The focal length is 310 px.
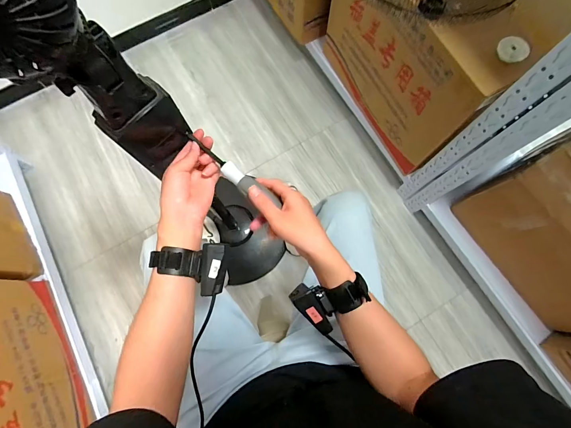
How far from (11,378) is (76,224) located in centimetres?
61.4

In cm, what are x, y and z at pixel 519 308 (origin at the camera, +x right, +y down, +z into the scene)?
(71.1, 28.9, 93.1)

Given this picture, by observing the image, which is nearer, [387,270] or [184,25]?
[387,270]

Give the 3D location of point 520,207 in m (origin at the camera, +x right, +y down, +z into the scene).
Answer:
(0.710, -0.019, 0.925)

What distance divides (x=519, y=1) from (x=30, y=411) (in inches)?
57.78

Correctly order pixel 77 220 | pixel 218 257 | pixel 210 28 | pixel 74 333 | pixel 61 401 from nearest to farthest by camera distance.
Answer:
pixel 218 257, pixel 61 401, pixel 74 333, pixel 77 220, pixel 210 28

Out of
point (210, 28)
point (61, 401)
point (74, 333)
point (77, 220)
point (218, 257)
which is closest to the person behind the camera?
point (218, 257)

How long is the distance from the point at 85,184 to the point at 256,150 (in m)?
0.696

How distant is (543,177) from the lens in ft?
2.876

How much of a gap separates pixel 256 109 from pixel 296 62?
30.9 cm

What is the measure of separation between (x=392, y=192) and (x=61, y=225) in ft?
4.318

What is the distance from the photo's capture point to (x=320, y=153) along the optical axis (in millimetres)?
1276

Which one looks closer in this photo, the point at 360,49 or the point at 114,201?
the point at 360,49

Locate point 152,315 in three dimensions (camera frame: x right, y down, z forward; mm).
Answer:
(-165, 125, 378)

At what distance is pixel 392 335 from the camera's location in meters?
0.387

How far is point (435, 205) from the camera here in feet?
3.477

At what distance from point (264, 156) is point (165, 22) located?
2.499ft

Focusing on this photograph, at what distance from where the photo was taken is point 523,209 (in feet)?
2.997

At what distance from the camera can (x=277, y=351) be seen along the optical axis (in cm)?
55.8

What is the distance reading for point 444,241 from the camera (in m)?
1.106

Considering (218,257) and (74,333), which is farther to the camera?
(74,333)

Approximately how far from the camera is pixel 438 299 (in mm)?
1096

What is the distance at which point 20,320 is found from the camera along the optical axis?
81.7 cm
